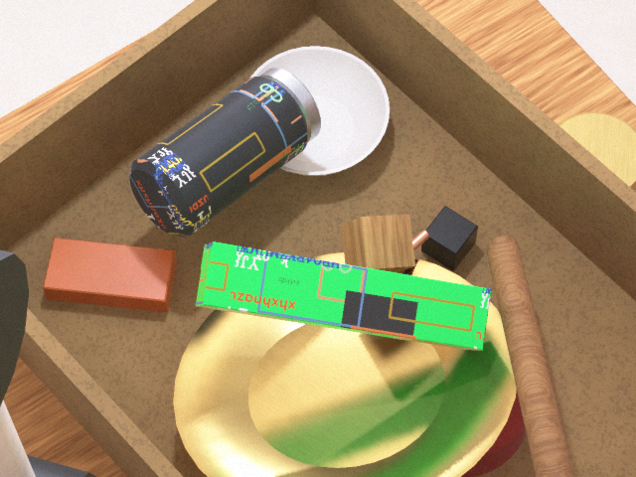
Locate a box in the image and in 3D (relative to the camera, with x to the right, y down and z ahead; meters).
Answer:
(342, 296), at (0.017, 0.041, 1.153)

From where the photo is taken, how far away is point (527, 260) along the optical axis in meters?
1.323

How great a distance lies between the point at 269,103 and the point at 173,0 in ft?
4.283

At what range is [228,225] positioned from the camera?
4.401 ft

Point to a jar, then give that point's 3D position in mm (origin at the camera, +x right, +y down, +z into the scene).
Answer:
[225,152], at (-70, -65, 1244)

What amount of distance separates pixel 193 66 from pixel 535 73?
293 millimetres

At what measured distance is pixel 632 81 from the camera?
2.457 meters

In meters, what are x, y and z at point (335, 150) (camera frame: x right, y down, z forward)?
(0.014, -0.073, 1.367)

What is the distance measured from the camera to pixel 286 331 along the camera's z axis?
125.6cm

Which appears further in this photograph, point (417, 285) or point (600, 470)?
point (600, 470)

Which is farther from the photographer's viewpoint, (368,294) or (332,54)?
(332,54)

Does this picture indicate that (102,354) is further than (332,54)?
No

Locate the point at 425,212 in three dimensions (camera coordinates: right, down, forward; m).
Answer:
(0.088, -0.021, 1.344)

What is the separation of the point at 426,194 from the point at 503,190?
0.063 m

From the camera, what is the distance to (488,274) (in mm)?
1318

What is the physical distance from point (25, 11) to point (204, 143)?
1.367m

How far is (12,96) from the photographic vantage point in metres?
2.461

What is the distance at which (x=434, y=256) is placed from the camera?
4.329ft

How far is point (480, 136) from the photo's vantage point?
133.4 centimetres
